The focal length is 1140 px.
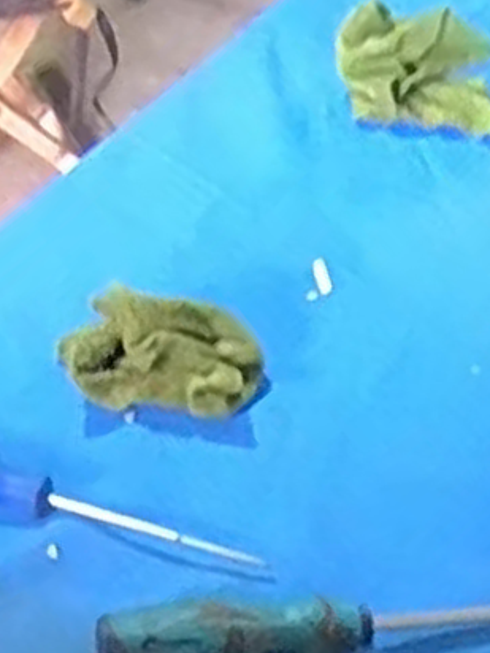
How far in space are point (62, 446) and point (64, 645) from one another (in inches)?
4.04

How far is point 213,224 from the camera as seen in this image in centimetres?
63.5

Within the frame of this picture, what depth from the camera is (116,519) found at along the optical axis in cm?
49.3

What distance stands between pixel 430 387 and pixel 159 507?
0.493 feet

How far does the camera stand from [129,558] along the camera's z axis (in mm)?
482

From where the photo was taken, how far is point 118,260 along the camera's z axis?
0.601 metres

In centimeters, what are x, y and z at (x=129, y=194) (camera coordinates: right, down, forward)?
(-6.4, -7.2, 64.1)

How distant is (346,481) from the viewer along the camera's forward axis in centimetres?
52.2

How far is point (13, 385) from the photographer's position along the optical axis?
0.544 metres

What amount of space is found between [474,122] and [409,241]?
10.3cm

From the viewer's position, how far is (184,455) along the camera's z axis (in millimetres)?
523

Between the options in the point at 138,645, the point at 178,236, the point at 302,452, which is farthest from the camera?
the point at 178,236

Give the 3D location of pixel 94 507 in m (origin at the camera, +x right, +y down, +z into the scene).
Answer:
(-0.066, 0.080, 0.494)

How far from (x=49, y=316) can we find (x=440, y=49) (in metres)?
0.294

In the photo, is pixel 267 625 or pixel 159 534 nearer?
pixel 267 625

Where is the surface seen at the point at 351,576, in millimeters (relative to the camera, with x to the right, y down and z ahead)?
(45, 106, 479)

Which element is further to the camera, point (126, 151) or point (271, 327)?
point (126, 151)

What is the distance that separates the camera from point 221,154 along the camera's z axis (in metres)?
0.671

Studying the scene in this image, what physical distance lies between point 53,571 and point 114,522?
0.112 ft

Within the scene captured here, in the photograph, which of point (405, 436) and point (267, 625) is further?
point (405, 436)

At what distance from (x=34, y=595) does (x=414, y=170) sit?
341 mm

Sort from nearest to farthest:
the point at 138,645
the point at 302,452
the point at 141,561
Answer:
the point at 138,645, the point at 141,561, the point at 302,452

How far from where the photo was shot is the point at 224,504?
50.5 centimetres
